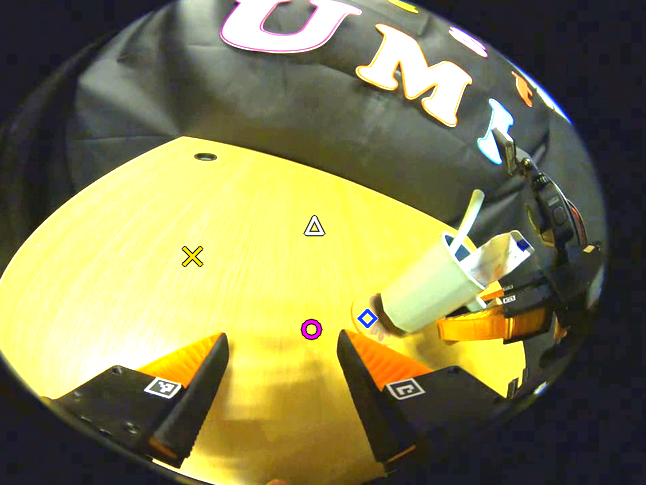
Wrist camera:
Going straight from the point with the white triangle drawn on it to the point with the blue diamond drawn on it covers 184mm.
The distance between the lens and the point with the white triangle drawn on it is 349mm.
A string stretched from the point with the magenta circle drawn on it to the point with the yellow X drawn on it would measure 156mm.
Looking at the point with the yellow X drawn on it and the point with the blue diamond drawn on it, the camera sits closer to the point with the yellow X drawn on it.
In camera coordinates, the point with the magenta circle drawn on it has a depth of 204mm.
